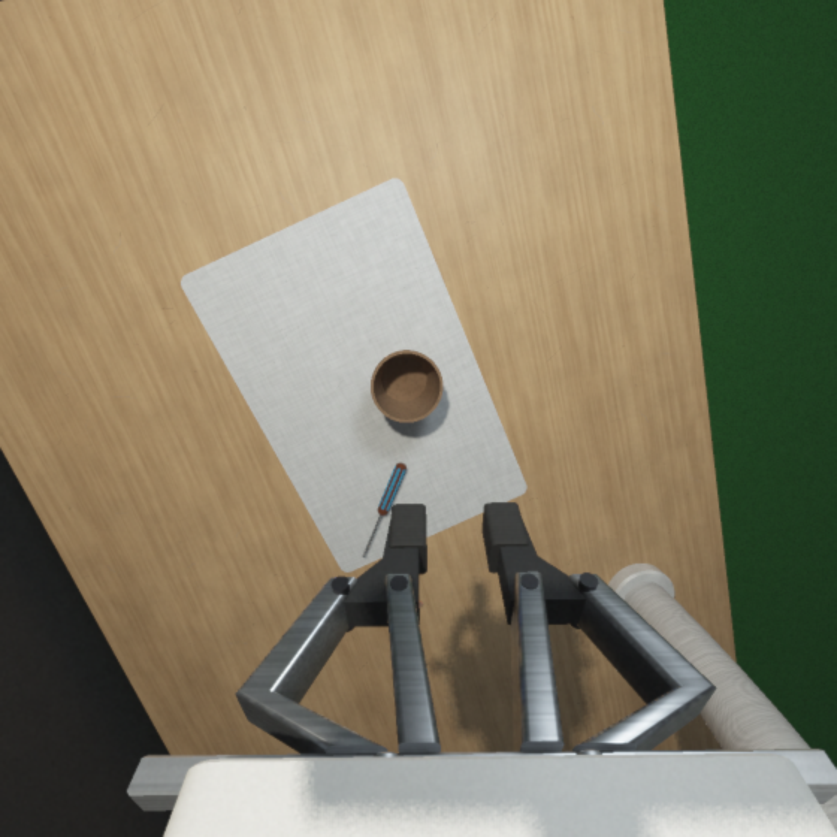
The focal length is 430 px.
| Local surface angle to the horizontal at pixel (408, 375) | 0 deg |
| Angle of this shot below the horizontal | 76 deg |
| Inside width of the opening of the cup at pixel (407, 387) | 0.070 metres |
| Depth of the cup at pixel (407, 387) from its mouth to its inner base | 0.058 metres |
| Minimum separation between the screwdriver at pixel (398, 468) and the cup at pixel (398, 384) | 0.070 metres |
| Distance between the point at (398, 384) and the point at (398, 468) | 0.101 metres |
